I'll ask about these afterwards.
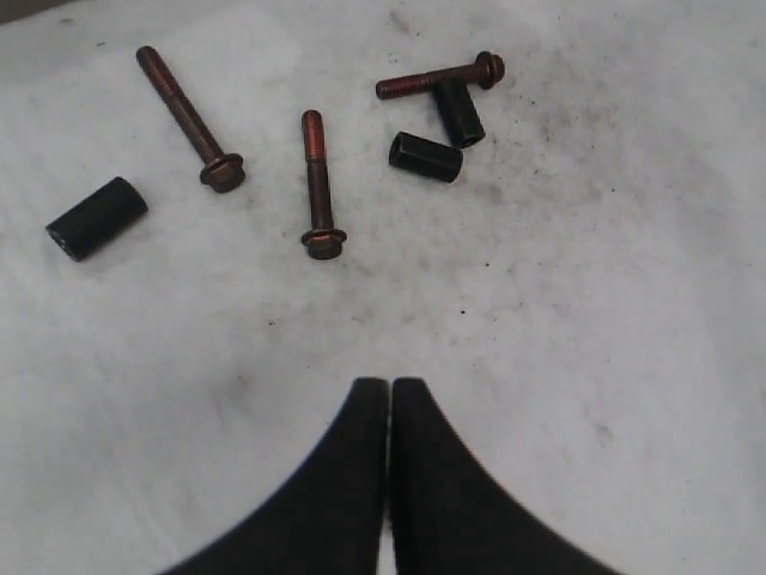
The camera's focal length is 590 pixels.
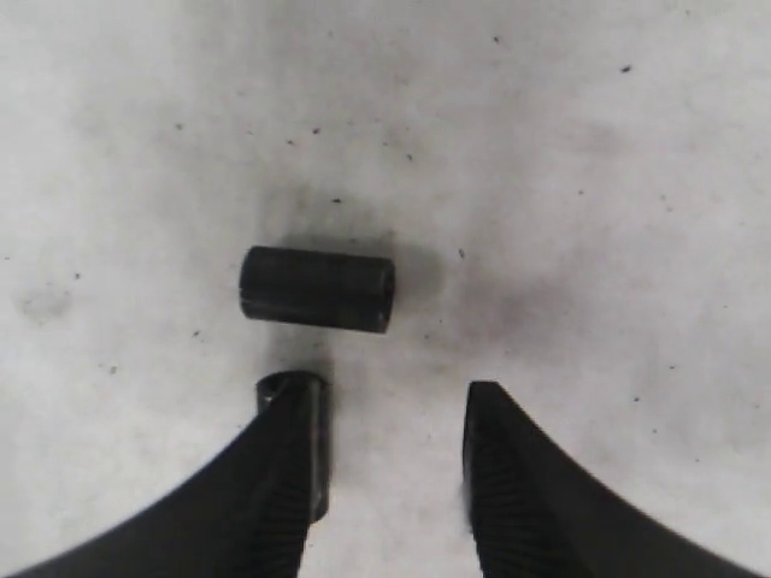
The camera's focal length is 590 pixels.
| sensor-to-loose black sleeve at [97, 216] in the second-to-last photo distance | 23 centimeters |
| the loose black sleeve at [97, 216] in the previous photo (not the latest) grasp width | 2 centimeters |
